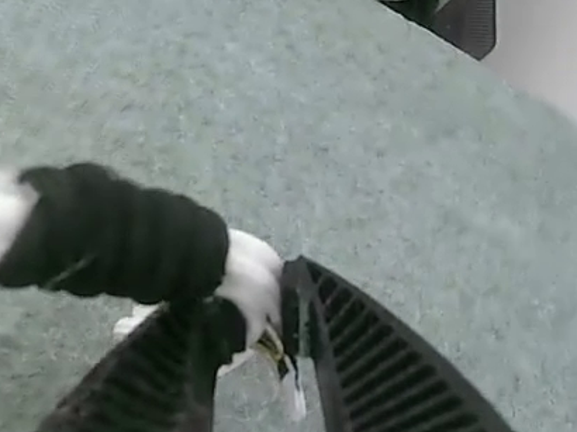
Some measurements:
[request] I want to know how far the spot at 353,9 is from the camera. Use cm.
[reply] 42.6 cm, roughly.
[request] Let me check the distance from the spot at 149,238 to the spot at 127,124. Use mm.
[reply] About 224 mm apart.
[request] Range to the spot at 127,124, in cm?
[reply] It's 31.7 cm away.
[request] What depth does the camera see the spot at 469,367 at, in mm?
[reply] That's 347 mm.
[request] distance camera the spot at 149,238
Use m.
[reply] Somewhere near 0.106 m.
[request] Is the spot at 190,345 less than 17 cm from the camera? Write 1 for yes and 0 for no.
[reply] 1
